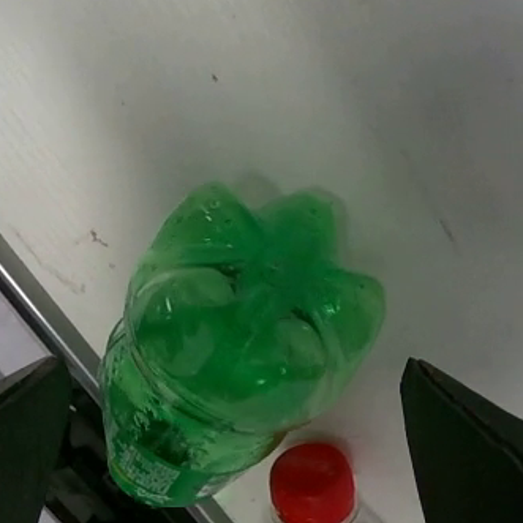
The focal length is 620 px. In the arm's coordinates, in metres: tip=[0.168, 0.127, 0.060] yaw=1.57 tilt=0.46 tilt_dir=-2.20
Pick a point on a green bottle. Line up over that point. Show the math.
Green bottle: pixel (245, 331)
Going straight down, the gripper lands at: (234, 370)
Error right in the image ≈ 0.005 m
Error up in the image ≈ 0.017 m
Image right, in the arm's axes = (cos(yaw), sin(yaw)) = (cos(1.57), sin(1.57)) = (0.001, 1.000)
Image up, in the arm's axes = (-sin(yaw), cos(yaw)) = (-1.000, 0.001)
Move = error right × image right + error up × image up = 0.005 × (0.001, 1.000) + 0.017 × (-1.000, 0.001) = (-0.017, 0.005) m
Target = tip + move = (0.168, 0.127) + (-0.017, 0.005) = (0.151, 0.132) m
Distance to move = √((-0.017)² + 0.005²) = 0.018 m
Lined up before moving (within 0.02 m)? 0.018 < 0.02, so yes
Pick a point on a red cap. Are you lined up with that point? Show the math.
Red cap: pixel (312, 474)
Going straight down, the gripper lands at: (234, 370)
Error right in the image ≈ 0.012 m
Error up in the image ≈ -0.076 m
Image right, in the arm's axes = (cos(yaw), sin(yaw)) = (cos(1.57), sin(1.57)) = (0.001, 1.000)
Image up, in the arm's axes = (-sin(yaw), cos(yaw)) = (-1.000, 0.001)
Move = error right × image right + error up × image up = 0.012 × (0.001, 1.000) + (-0.076) × (-1.000, 0.001) = (0.076, 0.012) m
Target = tip + move = (0.168, 0.127) + (0.076, 0.012) = (0.244, 0.139) m
Distance to move = √(0.076² + 0.012²) = 0.077 m
Lined up (within 0.02 m)? 0.077 ≥ 0.02, so no
